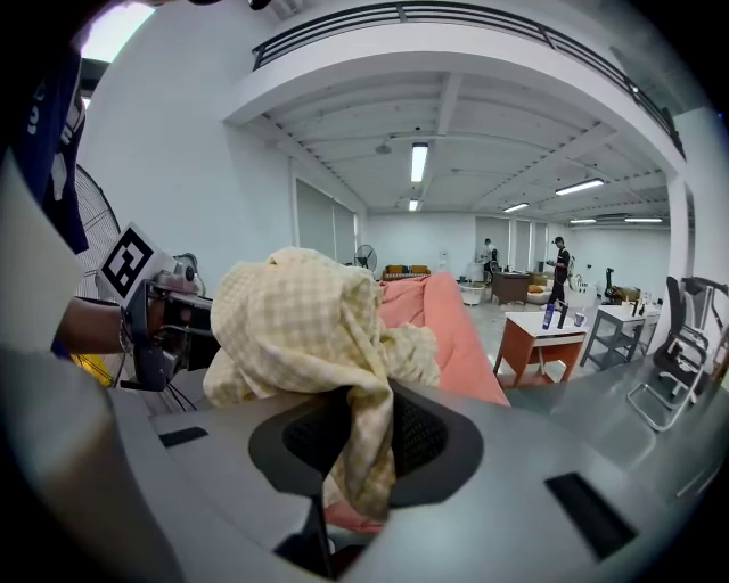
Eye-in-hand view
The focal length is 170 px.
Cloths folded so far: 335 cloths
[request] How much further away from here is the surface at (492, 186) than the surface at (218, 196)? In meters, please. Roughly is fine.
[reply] About 2.0 m.
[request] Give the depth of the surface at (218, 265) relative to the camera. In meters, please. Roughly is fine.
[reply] About 1.2 m.
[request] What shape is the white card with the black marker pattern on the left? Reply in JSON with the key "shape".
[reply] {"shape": "square"}
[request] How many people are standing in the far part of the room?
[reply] Two people
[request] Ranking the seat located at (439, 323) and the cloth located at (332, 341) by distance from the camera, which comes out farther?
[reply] The seat.
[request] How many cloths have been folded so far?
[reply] 335 cloths
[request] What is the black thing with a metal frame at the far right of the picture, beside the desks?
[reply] An office chair
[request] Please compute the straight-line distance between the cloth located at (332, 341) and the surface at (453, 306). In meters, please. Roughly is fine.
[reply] About 0.6 m.
